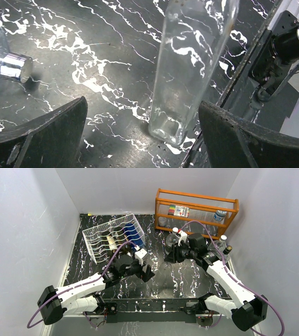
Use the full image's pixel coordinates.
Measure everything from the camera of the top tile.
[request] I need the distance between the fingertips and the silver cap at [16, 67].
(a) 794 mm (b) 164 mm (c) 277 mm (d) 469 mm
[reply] (b)
